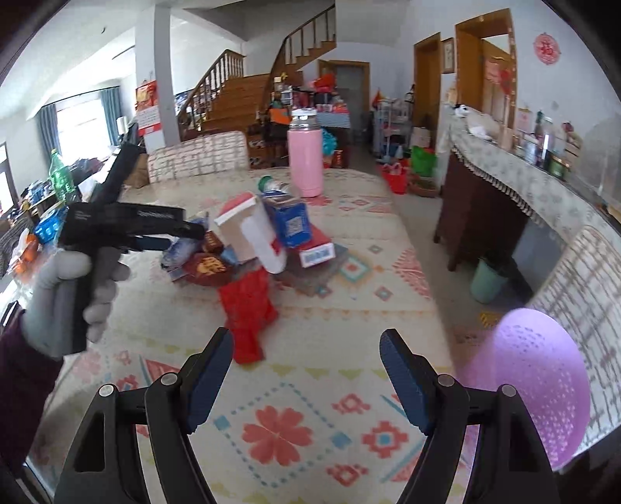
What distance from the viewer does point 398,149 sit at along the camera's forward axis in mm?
3241

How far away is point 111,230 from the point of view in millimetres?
154

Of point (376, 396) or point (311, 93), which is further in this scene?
point (311, 93)

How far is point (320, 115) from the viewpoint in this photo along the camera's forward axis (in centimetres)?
244.1

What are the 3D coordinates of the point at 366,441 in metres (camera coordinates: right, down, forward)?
(0.047, 0.136, 0.145)

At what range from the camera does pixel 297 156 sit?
1.425 feet

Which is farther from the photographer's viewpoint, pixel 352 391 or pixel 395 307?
pixel 395 307

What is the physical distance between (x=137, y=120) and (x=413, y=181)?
3472mm

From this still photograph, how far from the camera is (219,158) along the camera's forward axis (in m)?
0.73

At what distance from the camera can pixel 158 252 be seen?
358 mm

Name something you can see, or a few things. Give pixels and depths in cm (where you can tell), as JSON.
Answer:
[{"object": "purple perforated basket", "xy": [543, 384]}, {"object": "sideboard", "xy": [505, 202], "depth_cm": 100.5}]

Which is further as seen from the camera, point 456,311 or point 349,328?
point 456,311

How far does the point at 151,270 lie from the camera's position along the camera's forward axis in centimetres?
32.0

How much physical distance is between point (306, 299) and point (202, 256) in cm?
13.1

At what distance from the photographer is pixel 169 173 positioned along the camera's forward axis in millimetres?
732

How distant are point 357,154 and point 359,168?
31.80 inches

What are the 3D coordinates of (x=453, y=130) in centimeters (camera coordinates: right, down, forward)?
(95.3, -89.0, 114.0)

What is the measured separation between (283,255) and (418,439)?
0.703 ft
